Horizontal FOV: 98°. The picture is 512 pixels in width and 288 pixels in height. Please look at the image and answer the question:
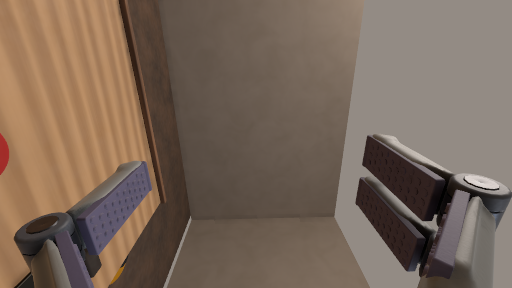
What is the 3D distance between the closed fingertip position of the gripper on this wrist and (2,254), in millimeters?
431

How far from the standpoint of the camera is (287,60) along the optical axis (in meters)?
3.042

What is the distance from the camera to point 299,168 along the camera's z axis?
3656 mm

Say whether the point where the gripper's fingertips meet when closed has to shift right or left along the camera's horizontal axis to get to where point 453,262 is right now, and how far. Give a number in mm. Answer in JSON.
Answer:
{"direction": "right", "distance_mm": 42}

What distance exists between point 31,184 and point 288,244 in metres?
3.536

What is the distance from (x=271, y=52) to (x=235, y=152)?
1546 millimetres

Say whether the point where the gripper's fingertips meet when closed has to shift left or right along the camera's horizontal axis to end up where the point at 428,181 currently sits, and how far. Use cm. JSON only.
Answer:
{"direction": "right", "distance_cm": 6.1}

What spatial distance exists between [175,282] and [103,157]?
302.7 cm

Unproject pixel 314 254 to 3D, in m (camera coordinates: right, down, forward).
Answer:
(0.852, 1.609, 3.280)

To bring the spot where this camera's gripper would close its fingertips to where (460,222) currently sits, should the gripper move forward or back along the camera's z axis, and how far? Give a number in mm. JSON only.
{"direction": "back", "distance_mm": 71}

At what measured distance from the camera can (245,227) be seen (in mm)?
3812

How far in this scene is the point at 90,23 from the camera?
504 millimetres

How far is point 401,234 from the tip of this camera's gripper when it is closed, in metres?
0.074

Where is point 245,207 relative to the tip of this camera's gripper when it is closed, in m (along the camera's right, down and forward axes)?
(-0.183, 1.090, 3.794)

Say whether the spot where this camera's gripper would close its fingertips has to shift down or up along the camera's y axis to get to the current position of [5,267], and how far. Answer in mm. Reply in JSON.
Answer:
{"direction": "down", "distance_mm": 161}

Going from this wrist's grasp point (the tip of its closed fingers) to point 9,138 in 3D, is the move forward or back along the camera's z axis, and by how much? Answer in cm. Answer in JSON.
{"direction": "forward", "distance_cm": 20.3}

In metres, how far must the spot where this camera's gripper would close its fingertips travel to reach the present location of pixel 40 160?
0.441

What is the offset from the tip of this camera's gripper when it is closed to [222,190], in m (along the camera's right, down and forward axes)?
(-0.563, 0.765, 3.658)

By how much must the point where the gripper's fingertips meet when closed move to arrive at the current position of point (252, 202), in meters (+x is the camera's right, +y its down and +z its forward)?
(-0.060, 0.993, 3.758)

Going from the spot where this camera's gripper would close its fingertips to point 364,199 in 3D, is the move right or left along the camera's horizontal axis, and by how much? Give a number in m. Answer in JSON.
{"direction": "right", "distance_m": 0.061}
